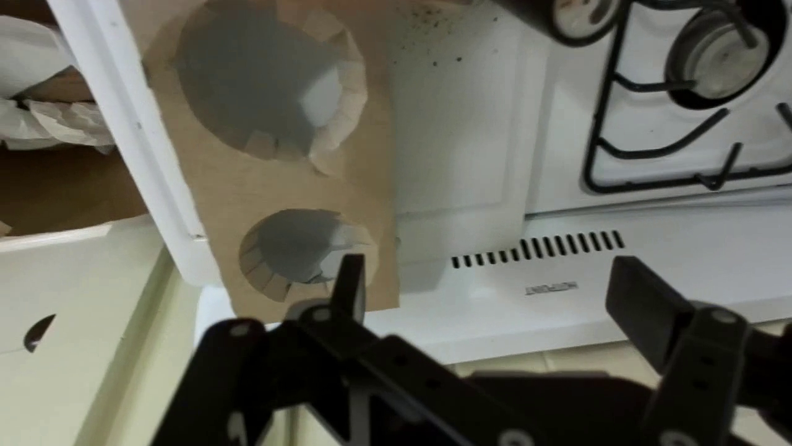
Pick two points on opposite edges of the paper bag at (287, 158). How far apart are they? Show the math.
Physical size ≈ 10.4 cm
Opposite edges: (180, 163), (389, 154)
Size in the image = √((389 - 180)² + (163 - 154)²) = 209 px
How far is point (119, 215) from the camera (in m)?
0.519
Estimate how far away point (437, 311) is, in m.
0.379
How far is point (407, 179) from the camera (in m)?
0.339
